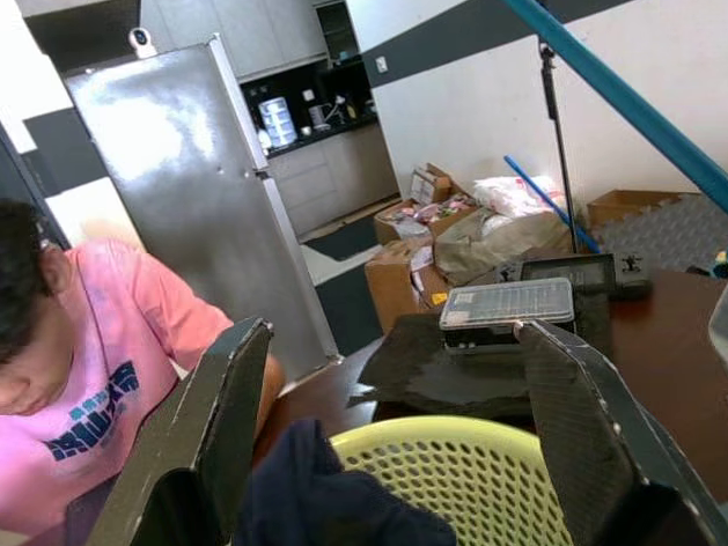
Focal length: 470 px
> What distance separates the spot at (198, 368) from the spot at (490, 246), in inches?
approx. 67.7 in
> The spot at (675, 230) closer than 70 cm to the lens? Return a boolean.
false
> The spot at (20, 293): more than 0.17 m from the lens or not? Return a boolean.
true
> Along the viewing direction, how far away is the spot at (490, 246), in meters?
approx. 1.731 m
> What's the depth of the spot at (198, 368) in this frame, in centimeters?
approx. 8.6 cm
